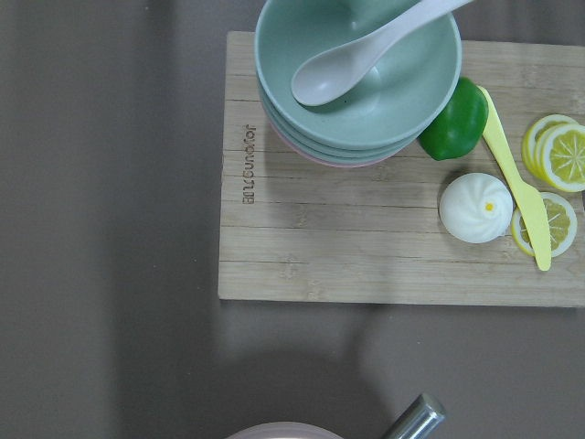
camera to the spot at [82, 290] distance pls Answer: roughly 15.0 in
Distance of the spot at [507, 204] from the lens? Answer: roughly 13.6 in
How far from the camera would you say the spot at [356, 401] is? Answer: roughly 15.1 in
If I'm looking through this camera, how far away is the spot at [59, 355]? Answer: roughly 14.9 in
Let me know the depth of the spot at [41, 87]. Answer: roughly 15.1 in
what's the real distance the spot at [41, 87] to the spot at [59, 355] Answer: roughly 9.6 in
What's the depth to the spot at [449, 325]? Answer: roughly 15.2 in
